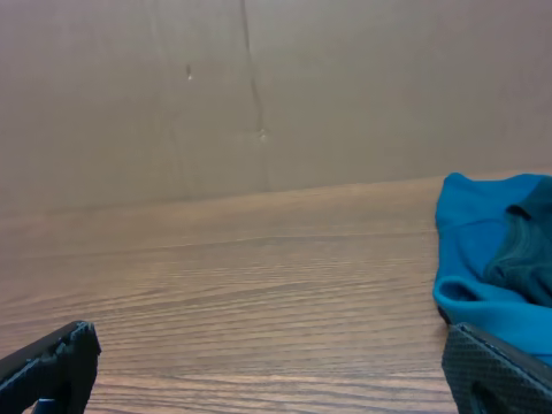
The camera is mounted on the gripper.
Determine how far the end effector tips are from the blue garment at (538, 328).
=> 244 millimetres
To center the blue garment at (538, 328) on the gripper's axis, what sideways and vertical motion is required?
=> 181 millimetres right / 108 millimetres down
